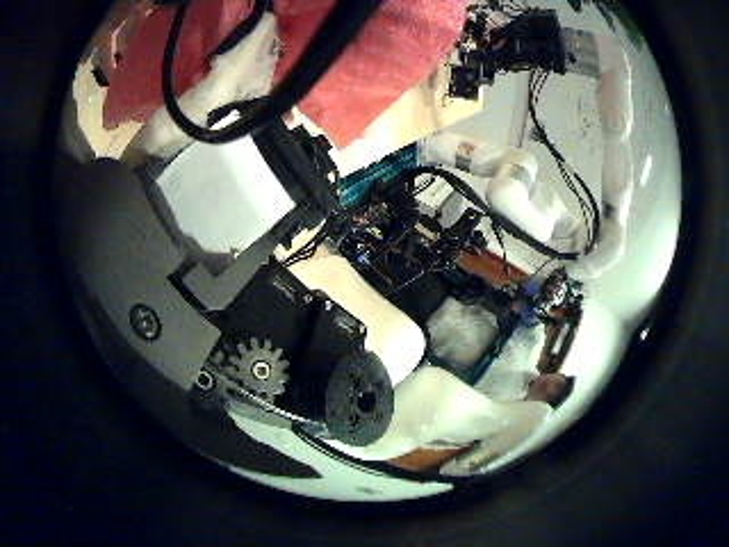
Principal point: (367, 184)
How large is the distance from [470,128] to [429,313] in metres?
1.17

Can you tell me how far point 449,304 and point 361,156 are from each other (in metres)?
0.63

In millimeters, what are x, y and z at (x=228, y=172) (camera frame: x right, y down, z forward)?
(-190, -17, 196)

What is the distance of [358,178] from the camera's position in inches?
16.53

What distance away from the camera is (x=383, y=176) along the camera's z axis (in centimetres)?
46.9

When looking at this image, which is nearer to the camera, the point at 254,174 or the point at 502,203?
the point at 254,174

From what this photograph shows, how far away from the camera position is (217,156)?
0.586 feet

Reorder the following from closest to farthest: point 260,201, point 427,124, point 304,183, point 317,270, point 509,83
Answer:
point 304,183
point 317,270
point 260,201
point 427,124
point 509,83

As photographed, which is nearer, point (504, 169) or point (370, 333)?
point (370, 333)

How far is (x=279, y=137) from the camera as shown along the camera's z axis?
0.08m

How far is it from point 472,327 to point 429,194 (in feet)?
3.10

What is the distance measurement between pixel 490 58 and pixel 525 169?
237 millimetres

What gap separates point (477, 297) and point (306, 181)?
0.72 m

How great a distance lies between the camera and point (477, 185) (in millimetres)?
1227

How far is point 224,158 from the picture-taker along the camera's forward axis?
186 mm

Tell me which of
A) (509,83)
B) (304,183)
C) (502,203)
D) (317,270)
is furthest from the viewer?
(509,83)

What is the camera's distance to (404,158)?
49.1 cm

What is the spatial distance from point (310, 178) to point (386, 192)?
0.36 m

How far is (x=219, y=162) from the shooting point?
184 mm

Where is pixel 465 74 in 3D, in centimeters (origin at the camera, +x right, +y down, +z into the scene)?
(19.0, -21.3, 26.7)

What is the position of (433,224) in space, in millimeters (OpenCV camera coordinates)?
(135, 81, 331)

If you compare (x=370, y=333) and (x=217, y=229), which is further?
(x=217, y=229)

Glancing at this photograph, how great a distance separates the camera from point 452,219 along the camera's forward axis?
1.45 metres
